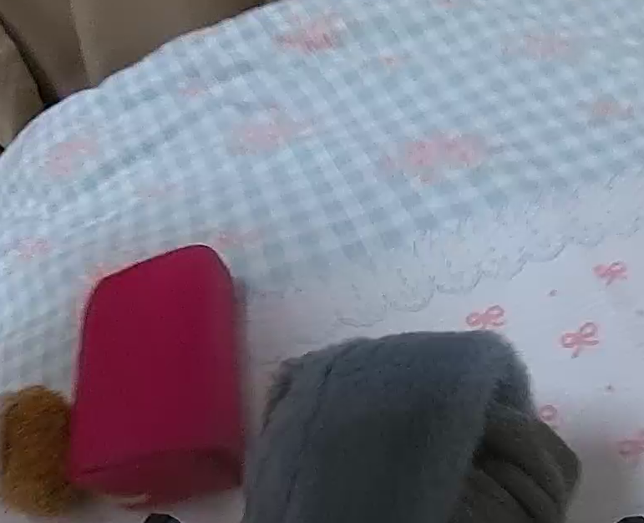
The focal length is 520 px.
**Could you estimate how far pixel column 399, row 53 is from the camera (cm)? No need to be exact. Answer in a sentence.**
Pixel column 399, row 53 sits about 34 centimeters away.

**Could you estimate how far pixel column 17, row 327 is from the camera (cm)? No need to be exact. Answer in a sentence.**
Pixel column 17, row 327 sits about 29 centimeters away.

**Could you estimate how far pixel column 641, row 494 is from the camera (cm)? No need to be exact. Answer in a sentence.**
Pixel column 641, row 494 sits about 13 centimeters away.

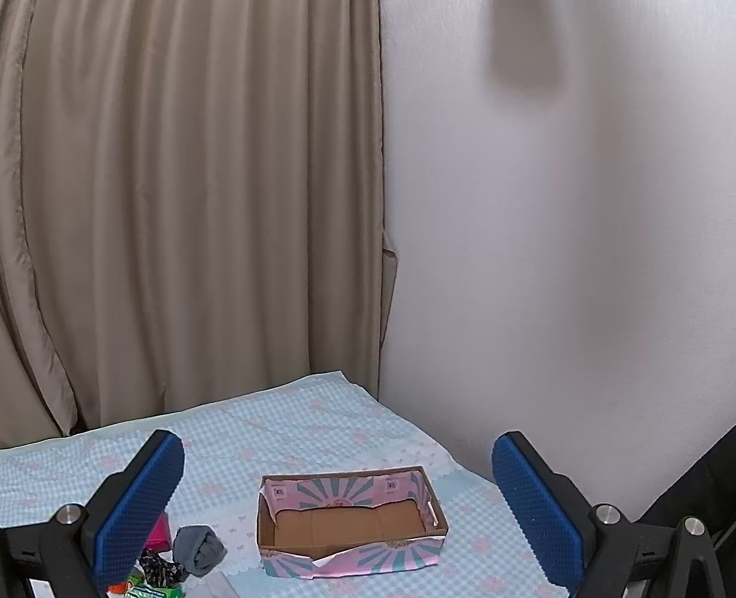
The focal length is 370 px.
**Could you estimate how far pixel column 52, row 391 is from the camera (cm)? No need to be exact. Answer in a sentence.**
Pixel column 52, row 391 sits about 69 centimeters away.

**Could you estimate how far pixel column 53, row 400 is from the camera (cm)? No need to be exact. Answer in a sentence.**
Pixel column 53, row 400 sits about 70 centimeters away.

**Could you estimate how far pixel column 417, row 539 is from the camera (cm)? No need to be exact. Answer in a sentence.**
Pixel column 417, row 539 sits about 49 centimeters away.

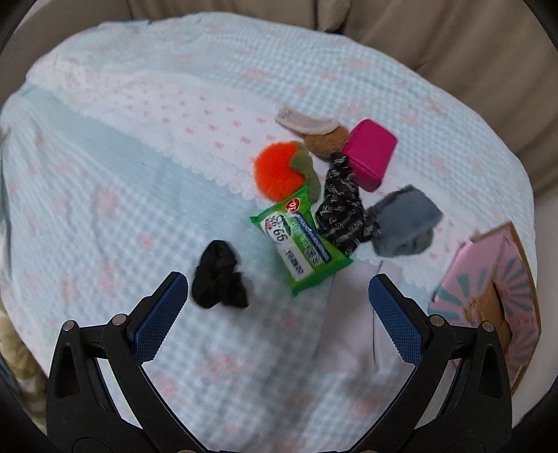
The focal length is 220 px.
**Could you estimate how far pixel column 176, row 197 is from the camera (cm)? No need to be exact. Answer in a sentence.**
Pixel column 176, row 197 sits about 27 centimeters away.

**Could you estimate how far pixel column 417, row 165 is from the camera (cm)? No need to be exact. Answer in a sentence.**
Pixel column 417, row 165 sits about 31 centimeters away.

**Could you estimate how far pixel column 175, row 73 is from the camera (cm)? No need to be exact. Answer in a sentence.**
Pixel column 175, row 73 sits about 36 centimeters away.

